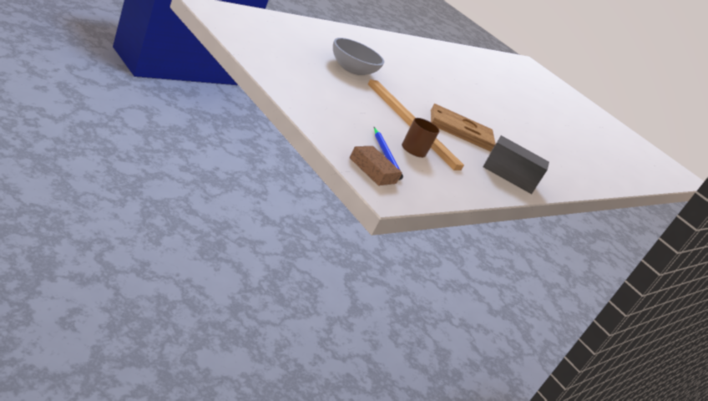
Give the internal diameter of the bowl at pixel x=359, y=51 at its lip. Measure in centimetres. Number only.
9
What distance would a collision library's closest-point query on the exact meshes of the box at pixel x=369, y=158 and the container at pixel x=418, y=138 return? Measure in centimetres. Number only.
10
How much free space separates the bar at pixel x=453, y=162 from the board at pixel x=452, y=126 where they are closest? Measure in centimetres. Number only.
4
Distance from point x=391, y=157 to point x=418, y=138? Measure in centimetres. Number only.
7
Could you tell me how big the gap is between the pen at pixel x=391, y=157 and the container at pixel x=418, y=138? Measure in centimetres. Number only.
4
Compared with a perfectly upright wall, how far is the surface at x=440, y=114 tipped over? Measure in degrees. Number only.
89
